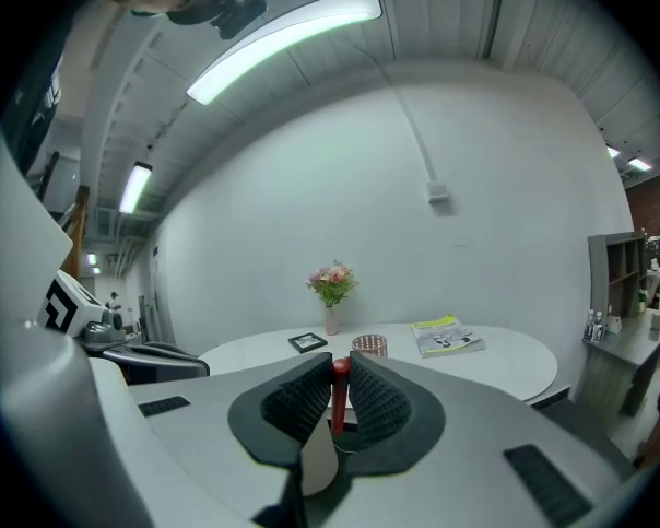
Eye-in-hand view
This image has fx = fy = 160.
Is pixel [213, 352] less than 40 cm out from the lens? no
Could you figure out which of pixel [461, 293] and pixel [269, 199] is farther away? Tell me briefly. It would be pixel [269, 199].
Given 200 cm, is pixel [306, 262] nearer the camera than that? yes
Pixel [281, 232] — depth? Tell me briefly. Somewhere near 102.4 cm.
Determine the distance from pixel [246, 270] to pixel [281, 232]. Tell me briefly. Around 40.5 cm.
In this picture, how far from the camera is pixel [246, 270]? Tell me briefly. It's 114.1 cm away.
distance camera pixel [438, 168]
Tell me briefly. It's about 68.7 cm away.
